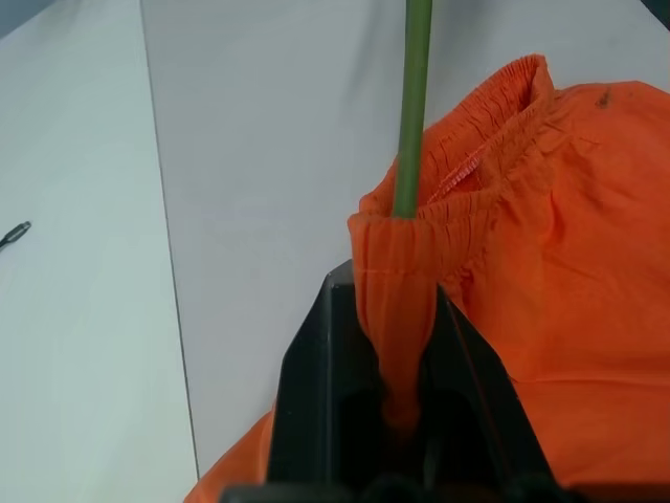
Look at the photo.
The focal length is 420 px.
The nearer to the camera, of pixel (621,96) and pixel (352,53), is pixel (621,96).
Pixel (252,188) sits 32.1 centimeters from the camera.
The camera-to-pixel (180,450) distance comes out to 27.2 centimeters.
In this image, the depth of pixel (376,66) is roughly 31.6 centimeters.
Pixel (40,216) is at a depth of 41.3 centimeters.
